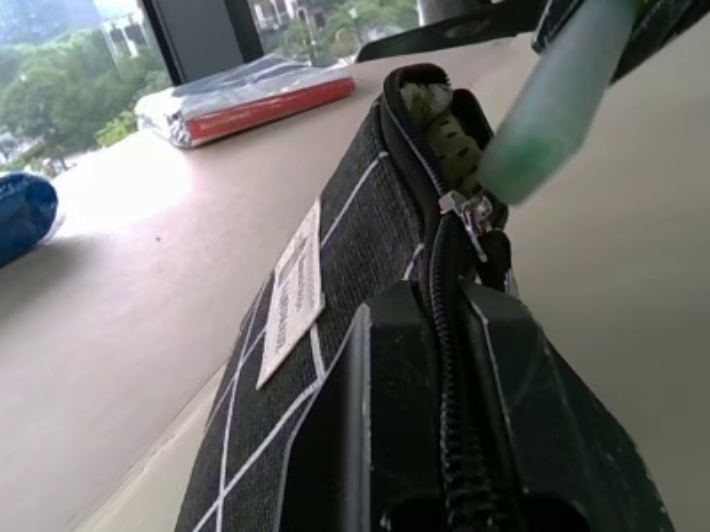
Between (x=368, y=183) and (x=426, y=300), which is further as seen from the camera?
(x=368, y=183)

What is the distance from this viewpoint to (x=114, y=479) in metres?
0.225

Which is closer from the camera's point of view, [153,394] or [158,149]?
[153,394]

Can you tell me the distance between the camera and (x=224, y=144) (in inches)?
23.29

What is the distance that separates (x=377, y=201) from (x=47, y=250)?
0.377 meters

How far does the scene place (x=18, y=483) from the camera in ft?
0.778

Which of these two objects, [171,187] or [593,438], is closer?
[593,438]

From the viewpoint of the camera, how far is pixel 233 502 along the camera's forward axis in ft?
0.470

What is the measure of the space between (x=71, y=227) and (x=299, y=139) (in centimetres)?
17.6

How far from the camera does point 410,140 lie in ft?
0.462

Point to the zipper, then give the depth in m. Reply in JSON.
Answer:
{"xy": [469, 213], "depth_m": 0.115}

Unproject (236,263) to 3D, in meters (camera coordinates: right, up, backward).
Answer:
(-0.060, 0.002, -0.358)

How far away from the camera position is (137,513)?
0.680ft

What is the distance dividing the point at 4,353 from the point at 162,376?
0.110 meters

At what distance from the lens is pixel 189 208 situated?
0.462 meters

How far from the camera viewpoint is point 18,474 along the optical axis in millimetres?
242

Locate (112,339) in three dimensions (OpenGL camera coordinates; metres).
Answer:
(-0.109, -0.033, -0.318)

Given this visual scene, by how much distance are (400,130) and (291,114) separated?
1.608 feet
